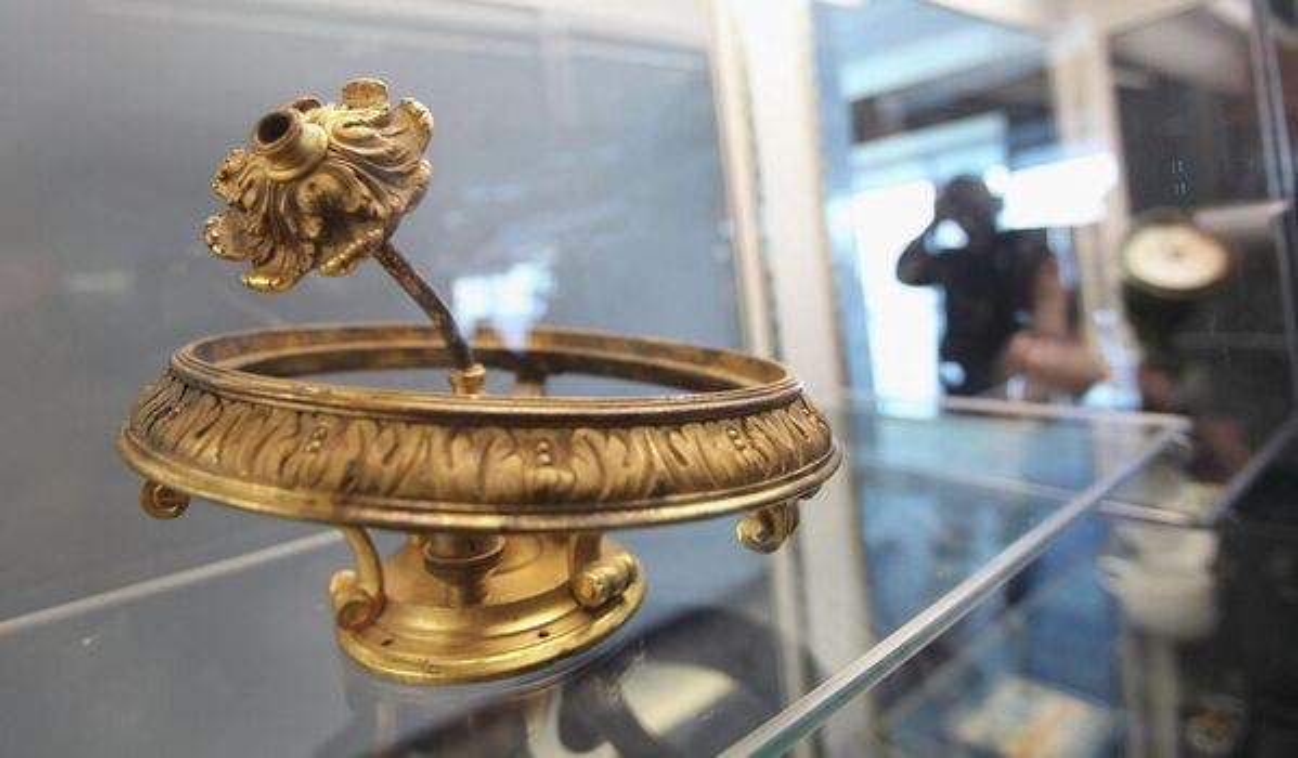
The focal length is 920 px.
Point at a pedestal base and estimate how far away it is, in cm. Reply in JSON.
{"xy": [484, 605], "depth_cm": 32.7}
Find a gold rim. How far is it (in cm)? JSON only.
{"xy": [477, 442], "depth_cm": 24.3}
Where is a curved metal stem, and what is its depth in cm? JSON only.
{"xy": [427, 304], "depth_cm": 33.3}
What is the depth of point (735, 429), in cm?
27.3
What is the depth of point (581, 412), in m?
0.251
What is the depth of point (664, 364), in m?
0.426
